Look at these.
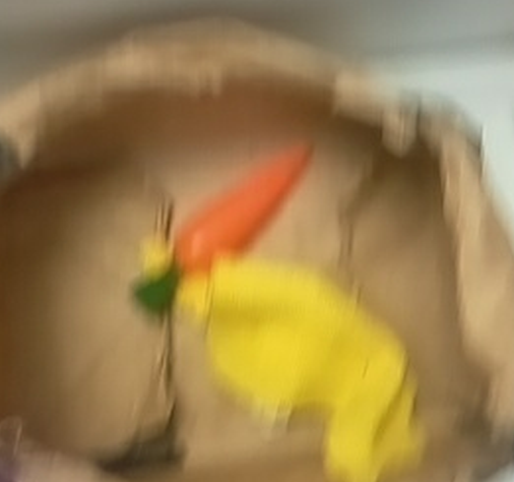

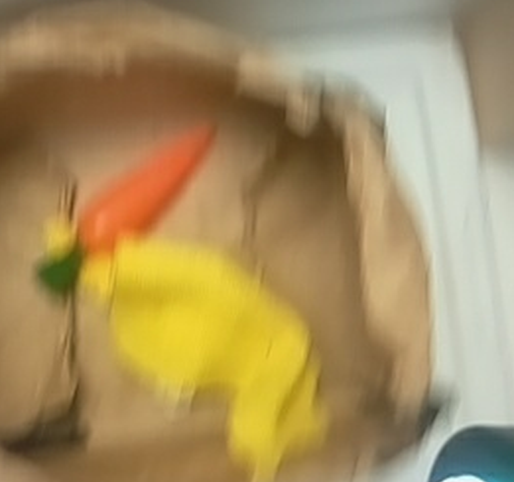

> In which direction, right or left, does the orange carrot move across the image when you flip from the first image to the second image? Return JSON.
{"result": "left"}
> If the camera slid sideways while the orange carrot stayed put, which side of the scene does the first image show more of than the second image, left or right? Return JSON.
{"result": "left"}
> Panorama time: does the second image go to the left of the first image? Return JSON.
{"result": "no"}
